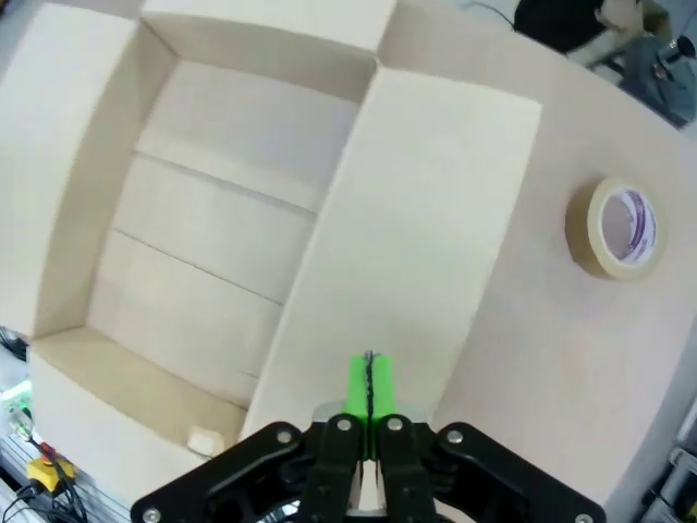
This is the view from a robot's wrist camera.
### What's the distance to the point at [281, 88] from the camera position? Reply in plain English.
The picture puts the point at [281, 88] at a depth of 37.6 cm.

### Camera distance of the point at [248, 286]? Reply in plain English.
The picture puts the point at [248, 286] at a depth of 38.5 cm.

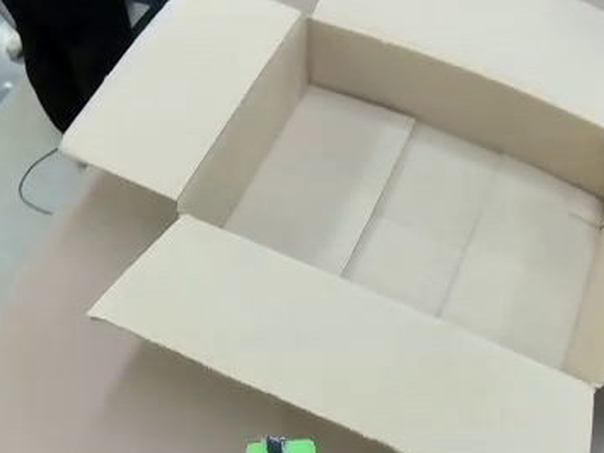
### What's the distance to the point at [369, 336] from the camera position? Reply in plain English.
The picture puts the point at [369, 336] at a depth of 42.6 cm.

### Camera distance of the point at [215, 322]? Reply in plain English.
The picture puts the point at [215, 322] at a depth of 40.3 cm.

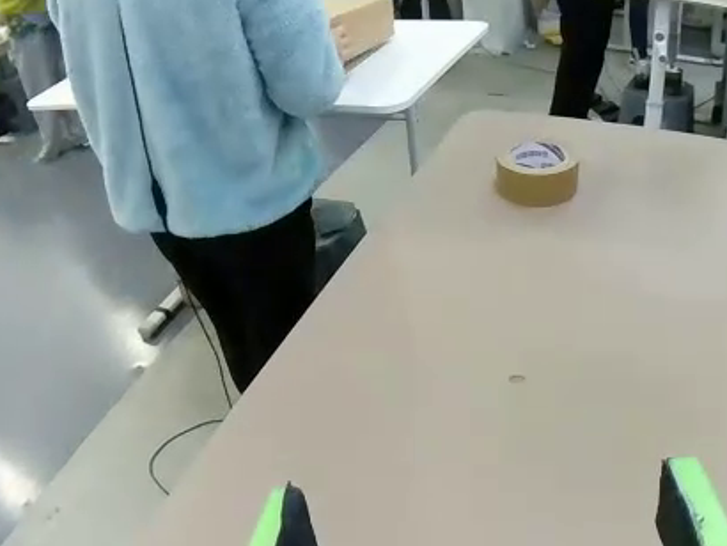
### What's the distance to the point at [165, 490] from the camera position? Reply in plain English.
The picture puts the point at [165, 490] at a depth of 158.1 cm.

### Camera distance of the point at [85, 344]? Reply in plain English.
The picture puts the point at [85, 344] at a depth of 210.9 cm.

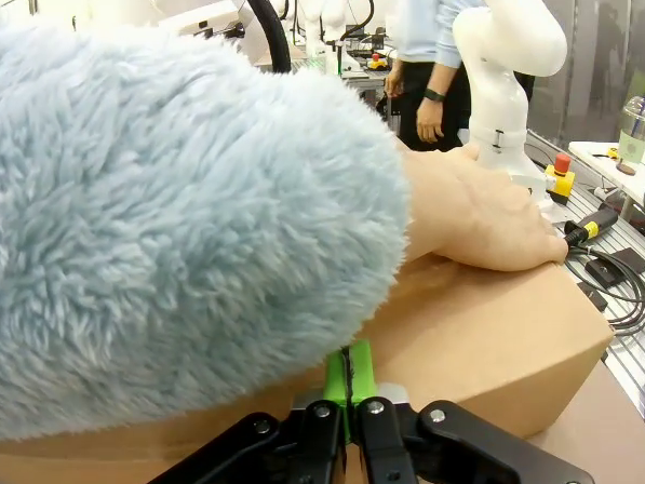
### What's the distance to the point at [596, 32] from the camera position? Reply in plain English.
The picture puts the point at [596, 32] at a depth of 226.6 cm.

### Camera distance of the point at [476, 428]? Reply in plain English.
The picture puts the point at [476, 428] at a depth of 8.8 cm.

